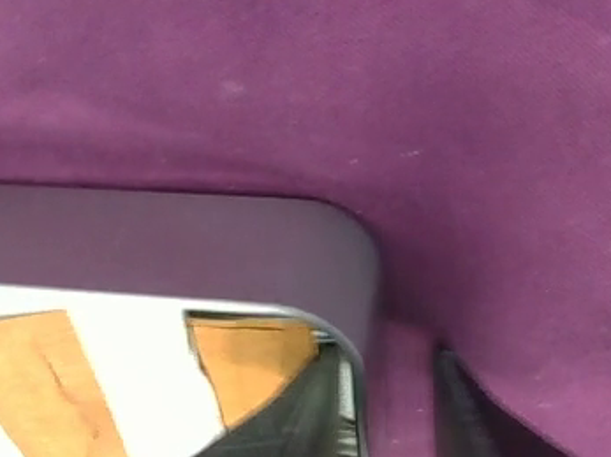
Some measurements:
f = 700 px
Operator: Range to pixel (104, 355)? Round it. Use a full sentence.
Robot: In this image, the depth of pixel (104, 355) is roughly 6 in.
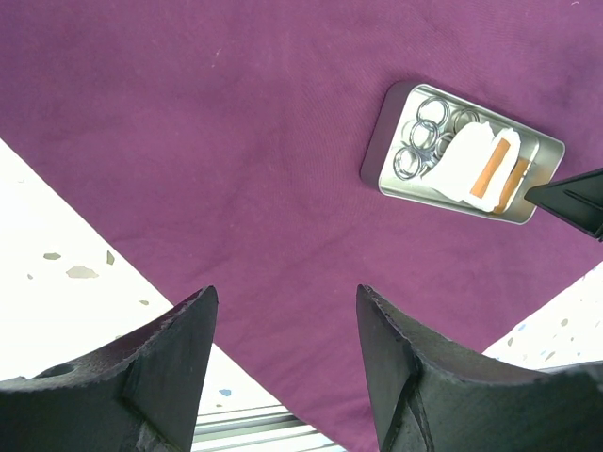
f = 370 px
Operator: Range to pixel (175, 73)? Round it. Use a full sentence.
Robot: In this image, the depth of pixel (175, 73) is roughly 9 in.
